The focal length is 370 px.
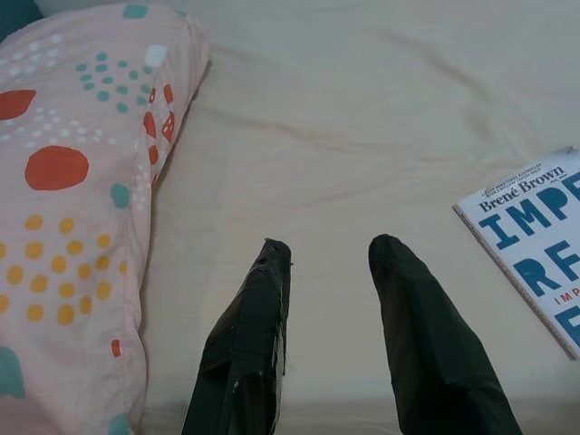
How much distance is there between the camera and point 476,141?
49.1 cm

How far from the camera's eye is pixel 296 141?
0.528 m

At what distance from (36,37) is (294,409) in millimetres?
571

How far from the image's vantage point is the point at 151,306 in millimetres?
414

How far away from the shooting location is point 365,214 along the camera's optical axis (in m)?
0.451

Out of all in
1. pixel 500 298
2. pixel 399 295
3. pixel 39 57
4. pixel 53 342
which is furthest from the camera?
pixel 39 57

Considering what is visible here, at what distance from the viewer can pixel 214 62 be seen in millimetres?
659

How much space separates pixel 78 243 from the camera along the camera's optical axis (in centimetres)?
34.6

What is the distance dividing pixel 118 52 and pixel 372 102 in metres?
0.363

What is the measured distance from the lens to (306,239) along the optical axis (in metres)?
0.441

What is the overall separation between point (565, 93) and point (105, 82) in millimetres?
621

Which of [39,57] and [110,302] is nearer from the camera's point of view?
[110,302]

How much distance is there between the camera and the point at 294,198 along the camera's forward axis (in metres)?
0.476

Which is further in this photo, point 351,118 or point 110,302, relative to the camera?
point 351,118

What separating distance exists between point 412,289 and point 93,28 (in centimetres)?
59.2

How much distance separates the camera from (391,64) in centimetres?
60.4

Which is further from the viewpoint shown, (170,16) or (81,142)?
(170,16)

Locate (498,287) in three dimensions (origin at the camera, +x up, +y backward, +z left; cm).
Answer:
(-7.1, -38.3, -21.4)

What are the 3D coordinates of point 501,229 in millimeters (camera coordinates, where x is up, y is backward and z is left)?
(-11, -407, -231)

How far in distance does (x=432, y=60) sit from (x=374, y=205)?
0.310 metres

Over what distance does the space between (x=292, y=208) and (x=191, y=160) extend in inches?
6.89

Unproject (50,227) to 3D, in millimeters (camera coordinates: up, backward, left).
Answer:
(-6, -338, 228)

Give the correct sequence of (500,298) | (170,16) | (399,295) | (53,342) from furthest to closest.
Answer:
1. (170,16)
2. (500,298)
3. (53,342)
4. (399,295)
